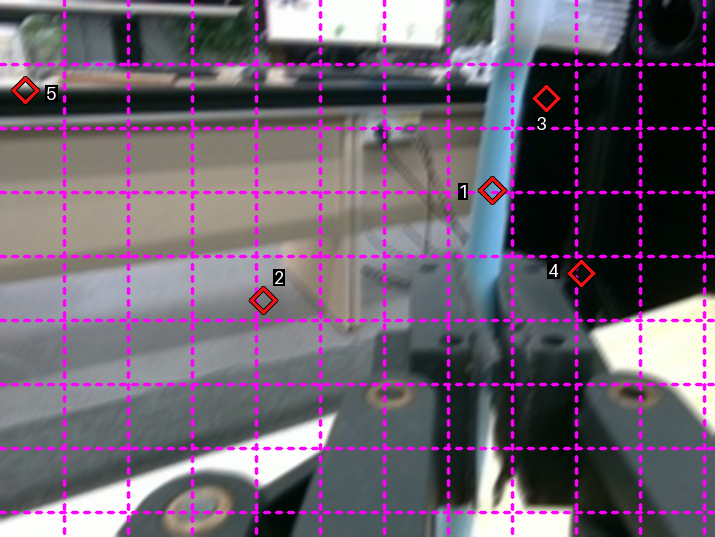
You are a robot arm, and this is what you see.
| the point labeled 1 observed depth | 0.09 meters |
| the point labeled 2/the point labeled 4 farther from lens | the point labeled 2 |
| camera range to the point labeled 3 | 1.28 meters |
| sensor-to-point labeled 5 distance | 0.84 meters |
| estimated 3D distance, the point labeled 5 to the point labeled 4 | 1.20 meters |
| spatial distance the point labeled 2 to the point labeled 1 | 1.95 meters |
